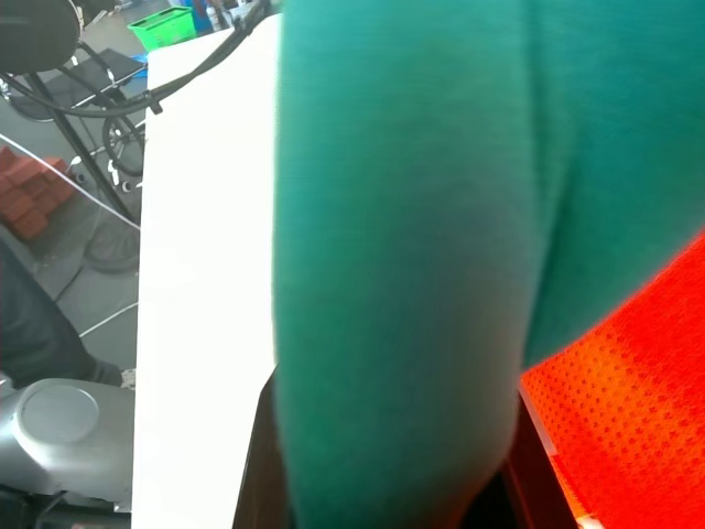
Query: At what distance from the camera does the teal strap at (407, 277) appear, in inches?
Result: 2.4
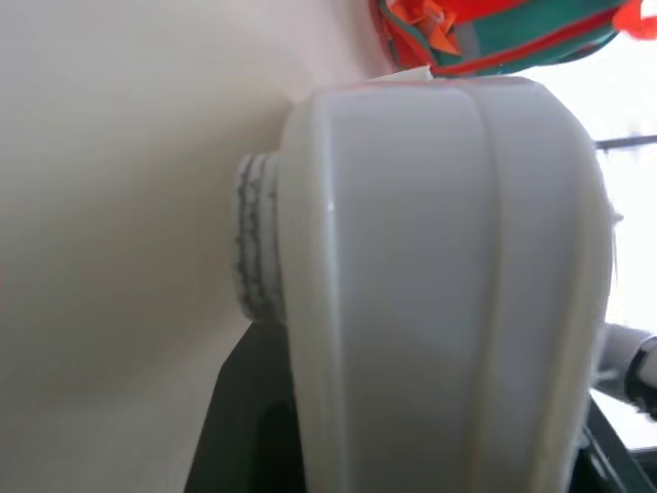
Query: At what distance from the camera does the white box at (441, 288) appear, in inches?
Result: 2.1
